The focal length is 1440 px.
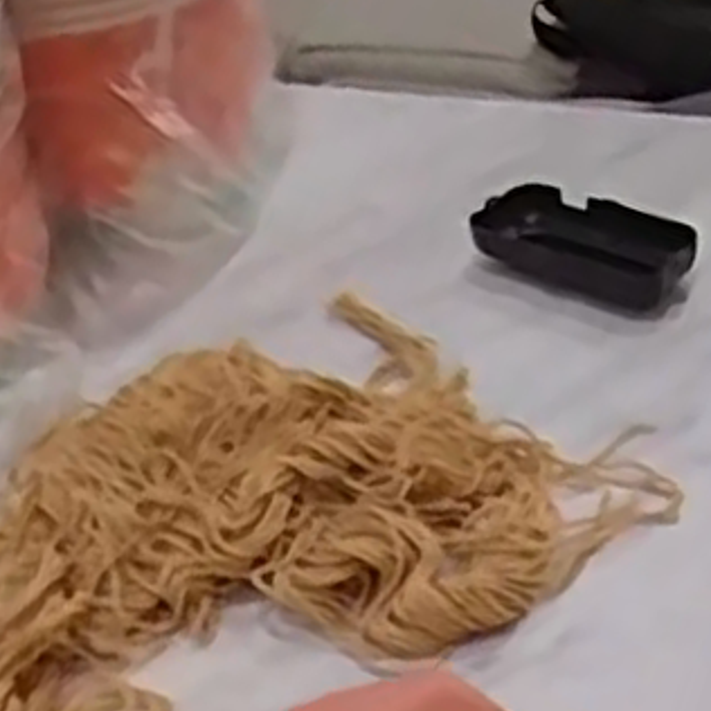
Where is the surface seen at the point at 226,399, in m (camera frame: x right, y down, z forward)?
(-0.048, 0.016, 0.551)

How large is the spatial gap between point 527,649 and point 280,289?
0.27 meters

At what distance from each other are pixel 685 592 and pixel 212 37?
14.54 inches

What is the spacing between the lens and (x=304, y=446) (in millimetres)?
540

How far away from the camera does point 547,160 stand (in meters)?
0.74

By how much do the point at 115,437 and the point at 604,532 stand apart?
18.7cm

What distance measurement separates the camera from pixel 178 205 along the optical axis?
70.9 centimetres

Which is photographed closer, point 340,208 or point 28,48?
point 28,48

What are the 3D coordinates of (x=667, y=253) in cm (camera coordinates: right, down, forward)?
(14.2, -4.7, 64.7)

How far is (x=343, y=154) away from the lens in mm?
803

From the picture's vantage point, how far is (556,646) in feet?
1.63

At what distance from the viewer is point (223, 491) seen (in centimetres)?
53.8

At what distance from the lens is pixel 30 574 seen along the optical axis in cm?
52.8

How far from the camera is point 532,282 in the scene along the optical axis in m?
0.68

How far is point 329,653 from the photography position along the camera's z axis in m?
0.51

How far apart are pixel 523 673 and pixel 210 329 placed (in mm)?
272

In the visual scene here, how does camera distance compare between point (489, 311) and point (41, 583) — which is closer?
point (41, 583)

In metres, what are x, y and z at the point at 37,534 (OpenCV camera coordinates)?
(-0.117, 0.066, 0.548)

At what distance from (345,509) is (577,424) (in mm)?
108

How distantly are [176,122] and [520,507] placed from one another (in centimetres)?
27.4

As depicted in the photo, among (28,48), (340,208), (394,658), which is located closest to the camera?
(394,658)

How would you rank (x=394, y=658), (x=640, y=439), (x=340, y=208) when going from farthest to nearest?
1. (x=340, y=208)
2. (x=640, y=439)
3. (x=394, y=658)

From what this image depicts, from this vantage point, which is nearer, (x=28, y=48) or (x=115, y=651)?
(x=115, y=651)
